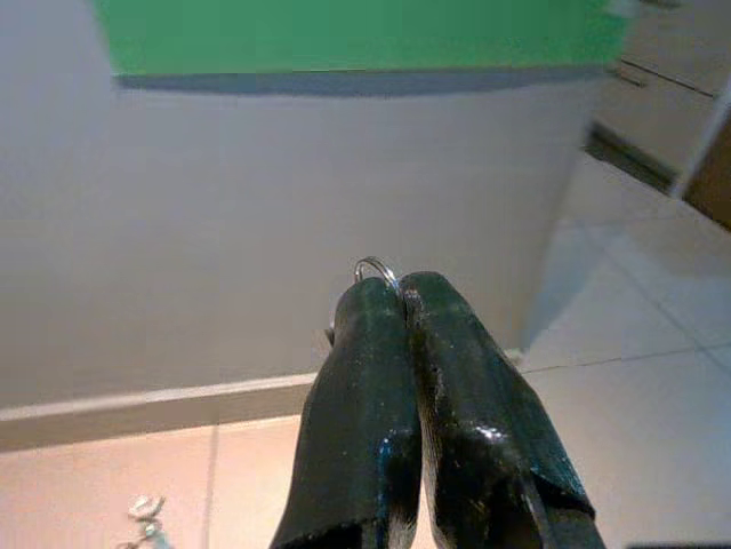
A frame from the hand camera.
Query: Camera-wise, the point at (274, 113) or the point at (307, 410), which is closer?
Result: The point at (307, 410).
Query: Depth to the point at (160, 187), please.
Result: 0.56 m.
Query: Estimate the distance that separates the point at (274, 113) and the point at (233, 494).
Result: 0.62 m.
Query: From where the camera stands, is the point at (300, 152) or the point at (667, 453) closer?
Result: The point at (300, 152).
